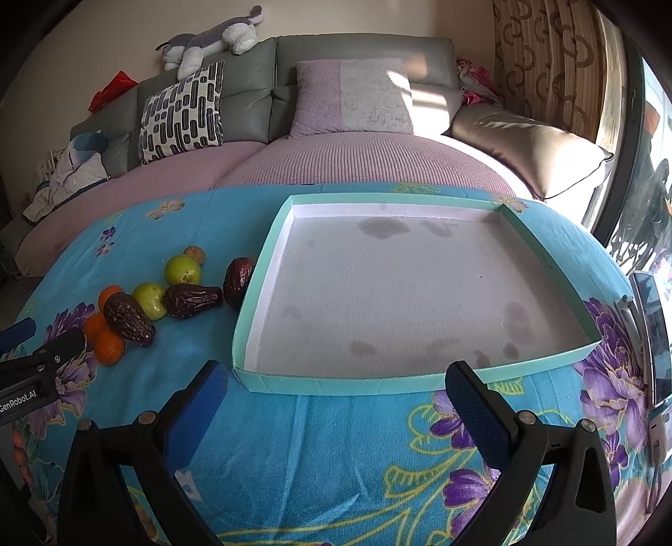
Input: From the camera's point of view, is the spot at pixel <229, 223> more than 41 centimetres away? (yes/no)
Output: no
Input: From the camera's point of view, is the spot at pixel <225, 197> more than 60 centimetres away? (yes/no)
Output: no
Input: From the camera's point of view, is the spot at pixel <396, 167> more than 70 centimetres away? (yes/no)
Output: no
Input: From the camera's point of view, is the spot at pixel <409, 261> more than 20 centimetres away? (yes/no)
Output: yes
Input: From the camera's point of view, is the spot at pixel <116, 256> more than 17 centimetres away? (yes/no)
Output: yes
